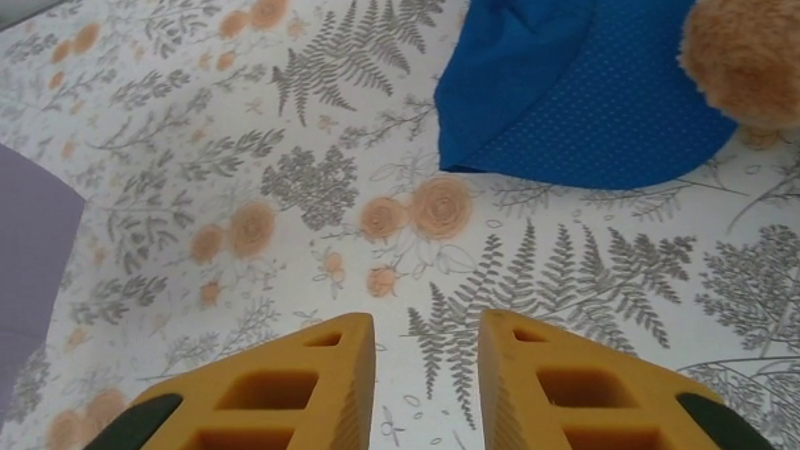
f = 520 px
**Question:** Depth to the teddy bear at (779, 19), please. (in inches) Number only.
**Answer:** 6.6

**Question:** what's the forward distance to the blue cloth at (580, 71) from the fingertips along the tool axis
(in inches) Number only.
**Answer:** 7.2

**Question:** Determine the left-right offset of the blue cloth at (580, 71) from the fingertips. (in inches) Number only. Positive means right.
**Answer:** 3.1

**Question:** What's the sideways correction so the jaws line up with the teddy bear at (779, 19)? (in inches) Number only. Use signs: + is right.
**Answer:** 4.5

